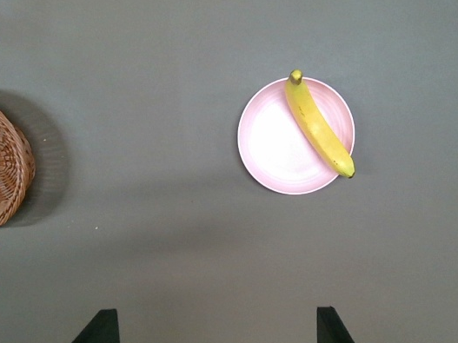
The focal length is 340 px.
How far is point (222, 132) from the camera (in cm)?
59.4
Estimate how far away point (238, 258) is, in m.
0.637
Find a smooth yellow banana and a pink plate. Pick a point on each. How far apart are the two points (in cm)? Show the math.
Smooth yellow banana: pixel (306, 113), depth ≈ 53.7 cm
Pink plate: pixel (277, 155), depth ≈ 59.2 cm
Gap across the image ≈ 7.3 cm
Depth gap = 59.2 − 53.7 = 5.5 cm
Straight-line distance = √(gap across the image² + depth gap²) = √(7.3² + 5.5²) = 9.1 cm
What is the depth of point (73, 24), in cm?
56.5
